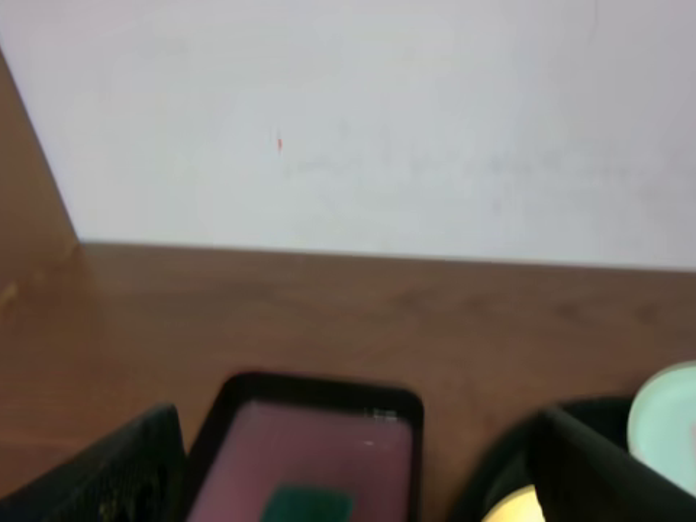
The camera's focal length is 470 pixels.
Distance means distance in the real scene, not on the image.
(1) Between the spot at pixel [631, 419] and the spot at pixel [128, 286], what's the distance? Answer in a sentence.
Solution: Going straight from the spot at pixel [631, 419] to the spot at pixel [128, 286] covers 0.600 m.
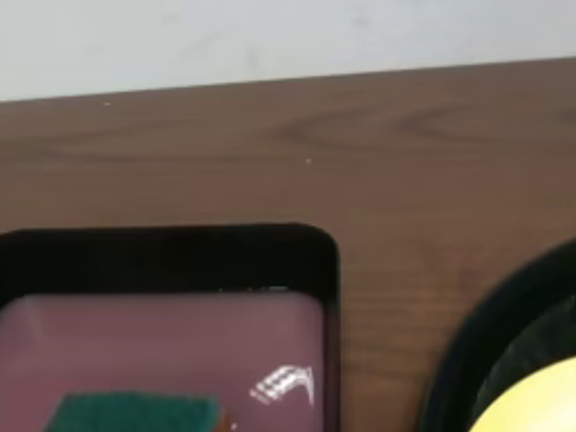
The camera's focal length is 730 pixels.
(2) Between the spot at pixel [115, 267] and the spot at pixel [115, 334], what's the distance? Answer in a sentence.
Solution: Going straight from the spot at pixel [115, 267] to the spot at pixel [115, 334] covers 0.036 m.
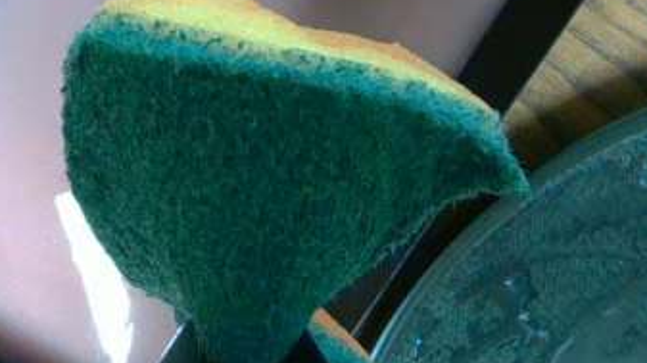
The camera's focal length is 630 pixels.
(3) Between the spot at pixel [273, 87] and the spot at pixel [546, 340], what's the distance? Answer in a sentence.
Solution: Going straight from the spot at pixel [273, 87] to the spot at pixel [546, 340] covers 0.253 m.
